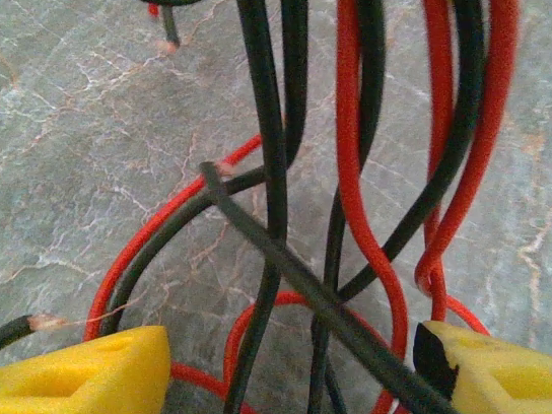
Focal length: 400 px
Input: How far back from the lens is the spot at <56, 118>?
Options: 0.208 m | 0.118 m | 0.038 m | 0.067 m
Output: 0.118 m
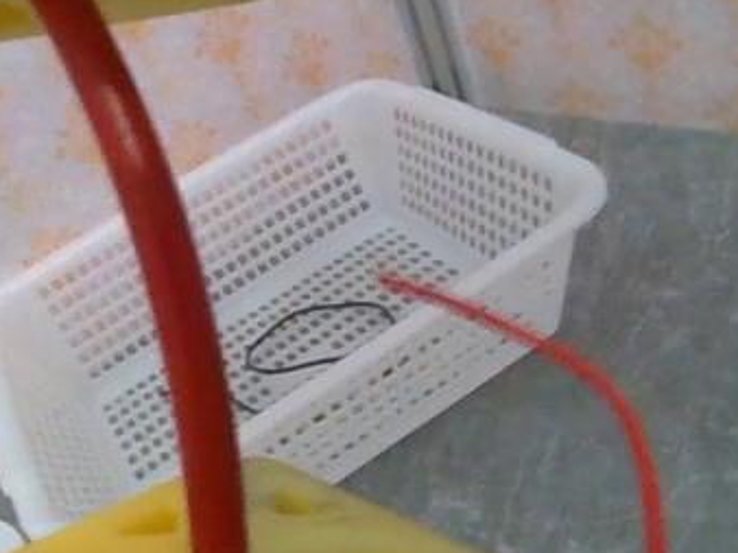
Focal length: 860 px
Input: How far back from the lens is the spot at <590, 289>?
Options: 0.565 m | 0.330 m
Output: 0.565 m
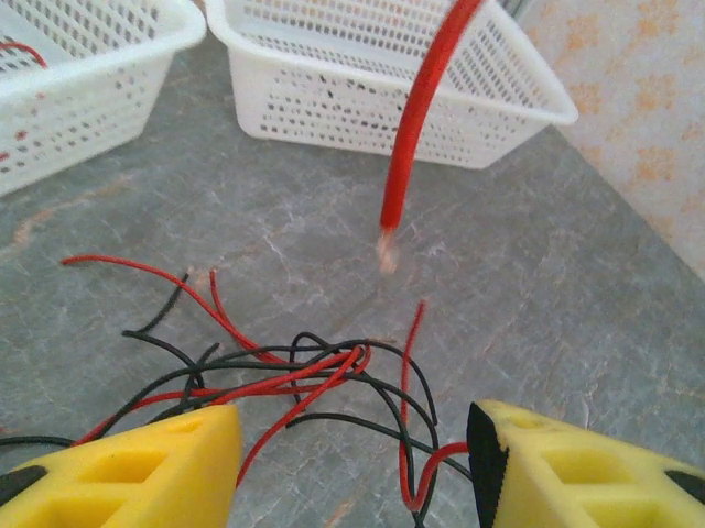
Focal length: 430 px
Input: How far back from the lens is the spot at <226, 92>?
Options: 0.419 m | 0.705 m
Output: 0.419 m
